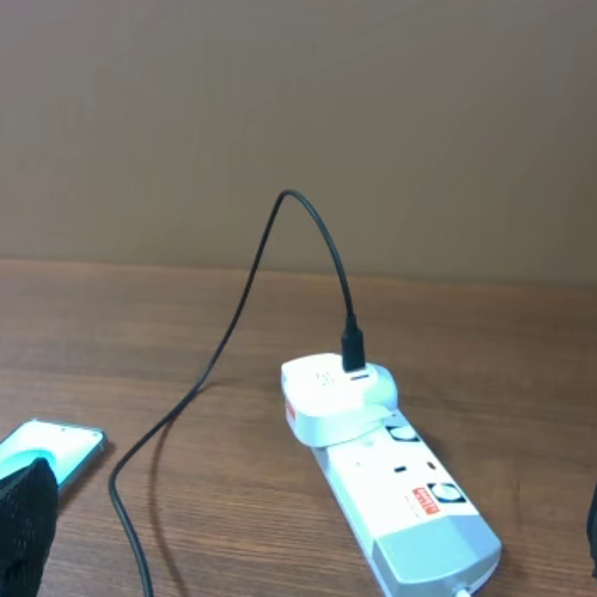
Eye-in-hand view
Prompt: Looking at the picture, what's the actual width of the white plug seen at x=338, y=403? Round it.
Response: 7 cm

